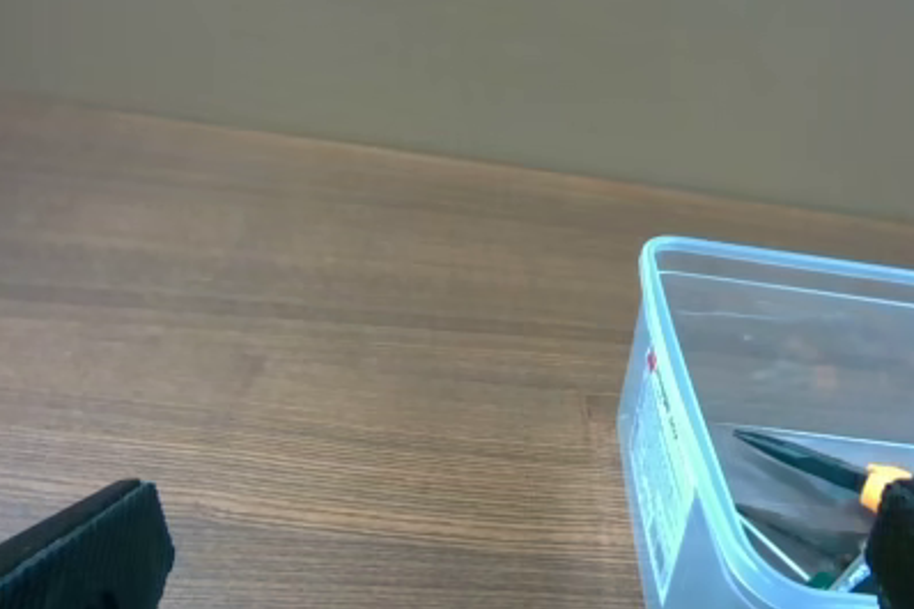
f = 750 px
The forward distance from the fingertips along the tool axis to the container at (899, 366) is 23.2 centimetres.
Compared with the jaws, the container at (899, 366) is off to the right.
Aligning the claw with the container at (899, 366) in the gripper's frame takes 18.3 centimetres to the right and 13.8 centimetres down.
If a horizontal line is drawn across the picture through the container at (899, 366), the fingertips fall below it.
